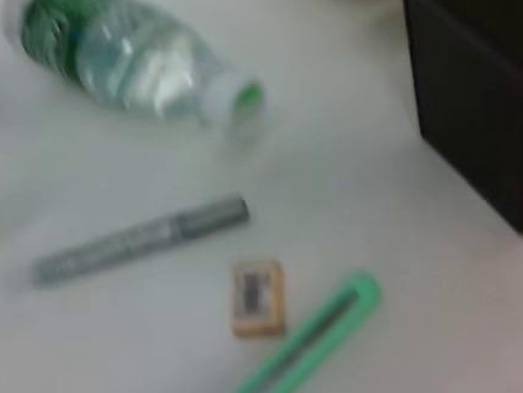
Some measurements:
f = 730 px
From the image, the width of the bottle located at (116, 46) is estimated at 2.2 in.
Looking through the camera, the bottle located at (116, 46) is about 15.2 in away.
